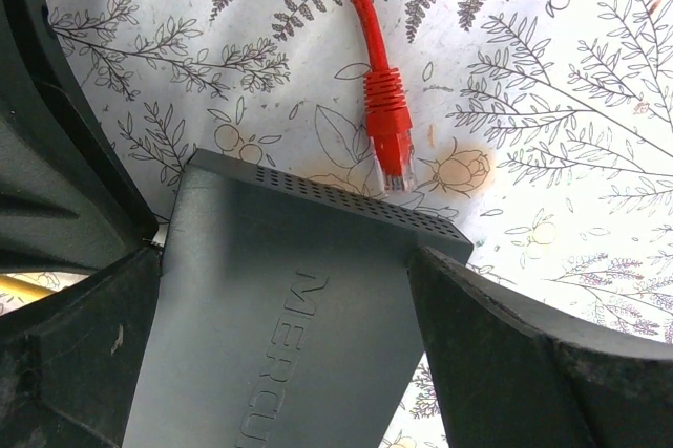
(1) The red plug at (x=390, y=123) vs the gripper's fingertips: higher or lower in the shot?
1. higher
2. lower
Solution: 1.
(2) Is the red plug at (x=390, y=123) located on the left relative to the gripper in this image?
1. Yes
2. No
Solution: 2.
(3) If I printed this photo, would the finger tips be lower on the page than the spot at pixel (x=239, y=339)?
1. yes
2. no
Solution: 2.
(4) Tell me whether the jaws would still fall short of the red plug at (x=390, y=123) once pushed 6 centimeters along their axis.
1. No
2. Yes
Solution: 1.
